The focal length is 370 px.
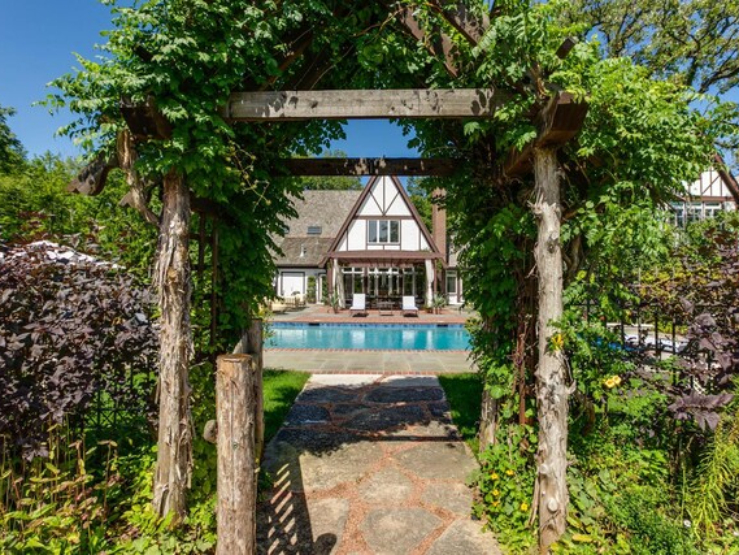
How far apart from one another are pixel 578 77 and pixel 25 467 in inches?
187

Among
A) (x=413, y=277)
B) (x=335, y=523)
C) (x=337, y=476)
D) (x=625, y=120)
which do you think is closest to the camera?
(x=625, y=120)

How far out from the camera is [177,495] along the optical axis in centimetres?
291

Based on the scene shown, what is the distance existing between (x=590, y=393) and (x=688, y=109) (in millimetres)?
2424

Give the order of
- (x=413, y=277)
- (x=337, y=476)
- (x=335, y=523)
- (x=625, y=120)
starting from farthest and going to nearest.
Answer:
(x=413, y=277) → (x=337, y=476) → (x=335, y=523) → (x=625, y=120)

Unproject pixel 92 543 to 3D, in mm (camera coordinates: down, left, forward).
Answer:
(1790, 1855, 2514)

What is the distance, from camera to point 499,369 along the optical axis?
3443mm

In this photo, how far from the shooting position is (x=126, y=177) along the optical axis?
2948 millimetres

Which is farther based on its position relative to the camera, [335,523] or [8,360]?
[335,523]

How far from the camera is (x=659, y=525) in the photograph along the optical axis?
90.2 inches

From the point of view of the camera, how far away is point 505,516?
302 centimetres

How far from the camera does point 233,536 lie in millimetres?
2375

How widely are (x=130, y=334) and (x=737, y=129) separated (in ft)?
16.6

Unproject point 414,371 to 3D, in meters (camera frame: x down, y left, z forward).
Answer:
(2.12, -1.04, 8.26)

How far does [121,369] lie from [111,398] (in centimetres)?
38

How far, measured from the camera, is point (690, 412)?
9.07ft

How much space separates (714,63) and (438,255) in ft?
44.3

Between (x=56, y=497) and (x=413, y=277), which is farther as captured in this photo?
(x=413, y=277)

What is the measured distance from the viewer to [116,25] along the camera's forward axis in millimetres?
2677

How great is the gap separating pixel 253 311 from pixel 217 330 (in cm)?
42

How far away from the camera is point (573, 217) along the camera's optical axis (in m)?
3.01

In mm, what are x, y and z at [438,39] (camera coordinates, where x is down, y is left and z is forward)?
(-2090, -610, 3205)

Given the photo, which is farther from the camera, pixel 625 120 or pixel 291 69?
pixel 291 69
